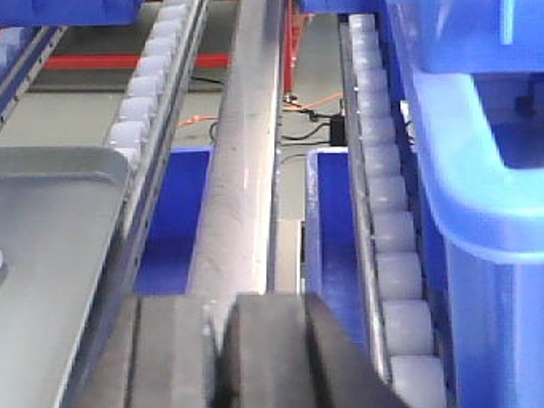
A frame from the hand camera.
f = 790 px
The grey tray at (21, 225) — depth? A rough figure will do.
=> 44 cm.
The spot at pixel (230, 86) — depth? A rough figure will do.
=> 57 cm.
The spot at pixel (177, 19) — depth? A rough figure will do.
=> 77 cm.
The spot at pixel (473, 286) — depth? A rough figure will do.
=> 25 cm.
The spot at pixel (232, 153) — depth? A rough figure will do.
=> 49 cm.
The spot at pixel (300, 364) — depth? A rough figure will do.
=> 10 cm.
